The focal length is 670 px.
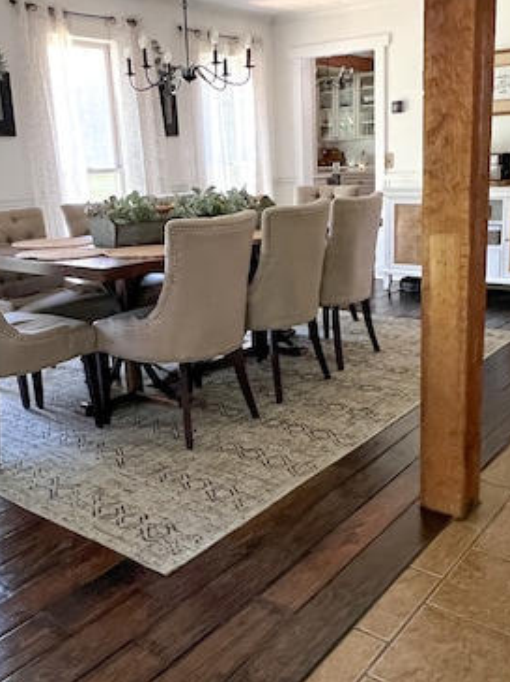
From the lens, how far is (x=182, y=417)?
122 inches

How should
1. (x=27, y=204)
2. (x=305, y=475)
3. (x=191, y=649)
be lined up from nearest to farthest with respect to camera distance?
(x=191, y=649)
(x=305, y=475)
(x=27, y=204)

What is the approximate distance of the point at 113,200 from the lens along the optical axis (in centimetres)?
360

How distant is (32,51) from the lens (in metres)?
4.70

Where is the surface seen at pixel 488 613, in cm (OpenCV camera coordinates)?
(62, 71, 177)

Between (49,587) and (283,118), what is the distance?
5.86 metres

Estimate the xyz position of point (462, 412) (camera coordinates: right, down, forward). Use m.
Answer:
(0.66, 0.22, 2.11)

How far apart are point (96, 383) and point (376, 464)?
4.36 feet

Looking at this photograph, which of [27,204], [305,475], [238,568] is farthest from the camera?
[27,204]

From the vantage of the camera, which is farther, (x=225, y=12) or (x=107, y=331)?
(x=225, y=12)

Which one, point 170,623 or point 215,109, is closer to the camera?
point 170,623

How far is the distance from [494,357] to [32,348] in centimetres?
254

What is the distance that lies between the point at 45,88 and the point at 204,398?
110 inches

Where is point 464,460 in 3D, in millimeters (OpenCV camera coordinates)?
(678, 383, 2168)

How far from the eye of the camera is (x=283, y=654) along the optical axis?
5.43 feet

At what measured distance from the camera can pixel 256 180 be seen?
6800mm

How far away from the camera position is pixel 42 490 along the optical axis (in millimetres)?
2525

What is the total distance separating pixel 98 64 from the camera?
5.24m

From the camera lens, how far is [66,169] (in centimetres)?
505

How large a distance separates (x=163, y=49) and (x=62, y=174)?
1530mm

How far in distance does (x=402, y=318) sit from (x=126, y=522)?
3.06m

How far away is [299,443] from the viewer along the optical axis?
2.81 meters
